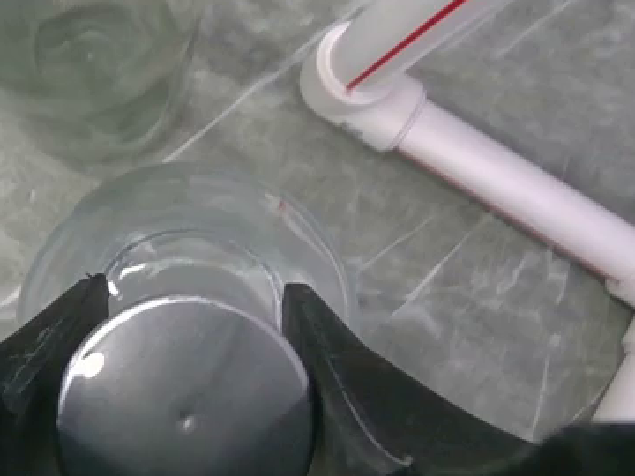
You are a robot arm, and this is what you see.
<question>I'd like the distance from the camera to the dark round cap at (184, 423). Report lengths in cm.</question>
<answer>approx. 9.7 centimeters</answer>
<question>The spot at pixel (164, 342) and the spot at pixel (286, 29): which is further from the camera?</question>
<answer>the spot at pixel (286, 29)</answer>
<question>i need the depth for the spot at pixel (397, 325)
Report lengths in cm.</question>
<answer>approx. 35.3 centimeters</answer>
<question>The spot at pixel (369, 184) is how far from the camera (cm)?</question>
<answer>approx. 35.2 centimeters</answer>
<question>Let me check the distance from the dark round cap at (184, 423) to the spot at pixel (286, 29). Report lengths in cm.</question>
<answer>approx. 27.6 centimeters</answer>
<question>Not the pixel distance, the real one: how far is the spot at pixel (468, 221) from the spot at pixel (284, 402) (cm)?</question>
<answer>approx. 27.4 centimeters</answer>
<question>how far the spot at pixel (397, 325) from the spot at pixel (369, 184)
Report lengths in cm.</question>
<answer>approx. 6.5 centimeters</answer>
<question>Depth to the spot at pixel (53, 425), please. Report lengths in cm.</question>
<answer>approx. 9.5 centimeters</answer>
